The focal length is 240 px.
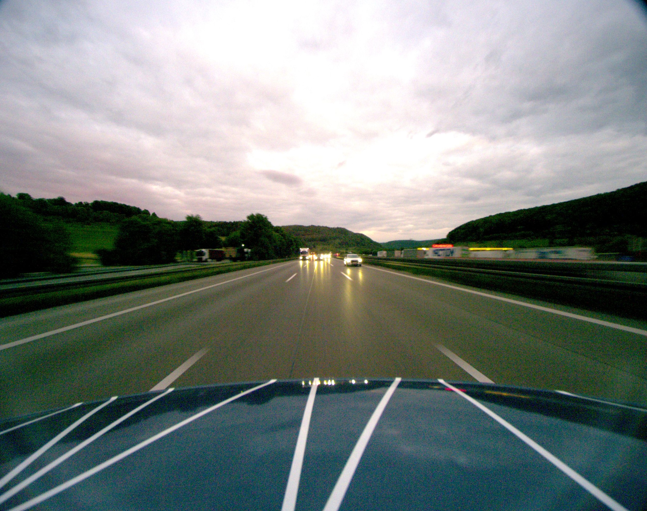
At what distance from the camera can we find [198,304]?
28.3ft

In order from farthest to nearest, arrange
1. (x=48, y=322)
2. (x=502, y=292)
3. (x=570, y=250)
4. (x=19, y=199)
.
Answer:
(x=570, y=250) > (x=19, y=199) > (x=502, y=292) > (x=48, y=322)

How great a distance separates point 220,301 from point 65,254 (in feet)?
140

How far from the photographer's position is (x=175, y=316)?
6921 millimetres

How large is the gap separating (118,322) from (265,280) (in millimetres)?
10000

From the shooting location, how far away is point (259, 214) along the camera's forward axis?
188 ft

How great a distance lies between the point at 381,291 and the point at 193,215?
78896 millimetres

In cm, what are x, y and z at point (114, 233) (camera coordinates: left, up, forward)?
(5532, 571, 6250)

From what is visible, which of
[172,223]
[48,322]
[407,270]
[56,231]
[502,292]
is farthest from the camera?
[172,223]

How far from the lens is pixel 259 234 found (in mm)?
56649

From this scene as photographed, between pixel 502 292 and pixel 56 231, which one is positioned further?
pixel 56 231

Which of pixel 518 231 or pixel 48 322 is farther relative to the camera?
pixel 518 231

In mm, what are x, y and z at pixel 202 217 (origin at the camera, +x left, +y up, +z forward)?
(38230, 12073, 75628)

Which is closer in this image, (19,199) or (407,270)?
(407,270)

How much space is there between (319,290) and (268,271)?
1525cm

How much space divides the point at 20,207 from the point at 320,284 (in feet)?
128

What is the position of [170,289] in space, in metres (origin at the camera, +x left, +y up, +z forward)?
(8.32, -1.83, 12.91)

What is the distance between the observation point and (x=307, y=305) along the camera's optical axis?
781 centimetres

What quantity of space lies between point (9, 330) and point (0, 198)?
36.1 metres

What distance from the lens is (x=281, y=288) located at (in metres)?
12.0

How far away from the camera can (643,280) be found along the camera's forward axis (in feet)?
21.1

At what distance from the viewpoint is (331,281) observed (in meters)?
14.6

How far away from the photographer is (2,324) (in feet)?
20.9
